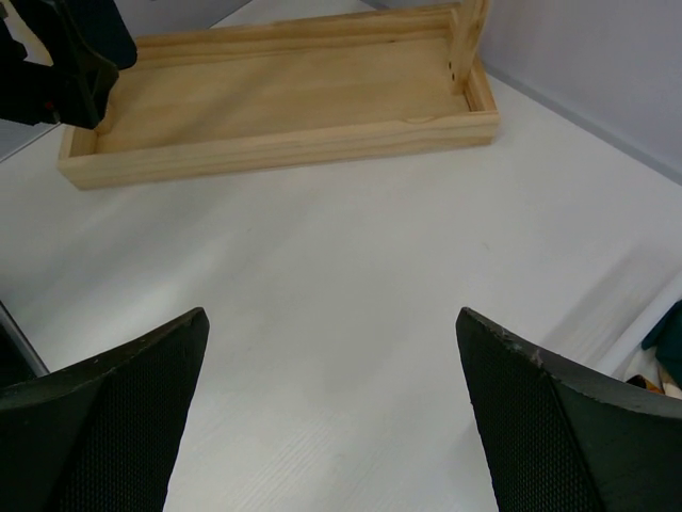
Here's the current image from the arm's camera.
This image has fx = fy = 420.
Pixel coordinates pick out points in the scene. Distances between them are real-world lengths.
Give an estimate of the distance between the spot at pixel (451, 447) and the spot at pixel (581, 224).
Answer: 12.4 in
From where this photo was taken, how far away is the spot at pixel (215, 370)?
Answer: 17.9 in
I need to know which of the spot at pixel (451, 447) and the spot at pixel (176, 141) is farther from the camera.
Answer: the spot at pixel (176, 141)
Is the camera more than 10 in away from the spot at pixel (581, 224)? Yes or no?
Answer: yes
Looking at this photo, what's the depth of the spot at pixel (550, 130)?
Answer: 22.9 in
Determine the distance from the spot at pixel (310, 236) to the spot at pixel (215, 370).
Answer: 7.6 in
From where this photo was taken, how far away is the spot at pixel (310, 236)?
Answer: 20.6 in
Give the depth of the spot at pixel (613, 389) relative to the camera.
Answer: 3.2 in
